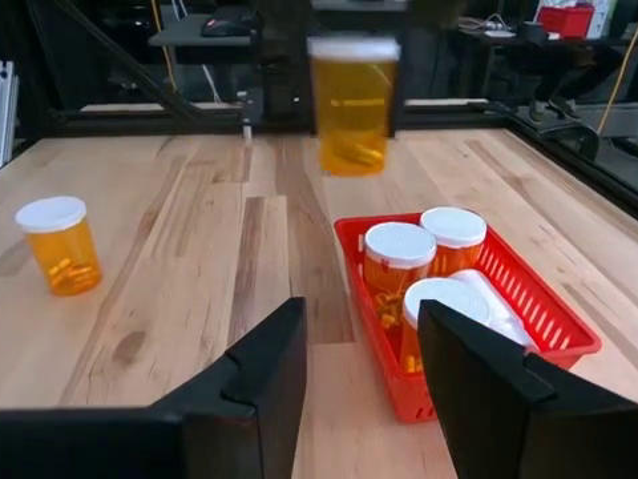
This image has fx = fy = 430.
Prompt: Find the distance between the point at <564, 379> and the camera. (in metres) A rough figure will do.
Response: Looks like 0.06 m.

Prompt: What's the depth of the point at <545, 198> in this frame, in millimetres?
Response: About 479 mm.

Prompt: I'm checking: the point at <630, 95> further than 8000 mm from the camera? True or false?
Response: False.

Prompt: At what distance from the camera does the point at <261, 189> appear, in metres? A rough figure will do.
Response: About 0.50 m from the camera.

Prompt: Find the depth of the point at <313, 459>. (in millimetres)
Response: Looks like 224 mm.

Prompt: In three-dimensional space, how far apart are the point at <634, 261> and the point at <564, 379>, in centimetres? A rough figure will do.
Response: Best guess: 39 cm.

